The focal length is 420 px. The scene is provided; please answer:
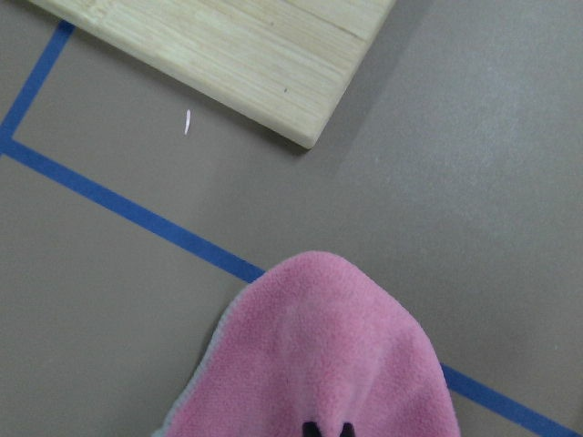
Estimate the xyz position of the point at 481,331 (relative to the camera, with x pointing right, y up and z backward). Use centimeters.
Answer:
(10.1, -6.2, -22.6)

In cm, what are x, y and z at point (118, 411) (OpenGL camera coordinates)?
(-9.4, -10.5, -22.6)

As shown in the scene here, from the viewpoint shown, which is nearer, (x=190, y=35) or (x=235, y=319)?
(x=235, y=319)

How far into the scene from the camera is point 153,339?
23.1 centimetres

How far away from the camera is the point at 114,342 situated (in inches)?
9.09

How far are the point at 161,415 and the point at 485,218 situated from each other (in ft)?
0.677

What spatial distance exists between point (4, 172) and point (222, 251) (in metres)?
0.137

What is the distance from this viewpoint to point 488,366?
224 mm

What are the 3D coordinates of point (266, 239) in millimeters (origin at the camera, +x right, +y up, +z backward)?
(-15, -13, -235)

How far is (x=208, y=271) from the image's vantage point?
234 millimetres

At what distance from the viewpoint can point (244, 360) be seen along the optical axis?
20.7 cm

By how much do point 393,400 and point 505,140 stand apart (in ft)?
0.507

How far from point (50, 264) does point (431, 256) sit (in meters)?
0.213

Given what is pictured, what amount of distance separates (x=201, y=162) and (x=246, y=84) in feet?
0.166

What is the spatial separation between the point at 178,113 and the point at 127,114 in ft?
0.099

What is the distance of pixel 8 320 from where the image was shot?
0.768 feet

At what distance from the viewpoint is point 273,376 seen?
0.198 m

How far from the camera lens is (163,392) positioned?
227 mm

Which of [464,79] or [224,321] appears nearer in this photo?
[224,321]

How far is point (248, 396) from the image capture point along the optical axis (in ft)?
0.668
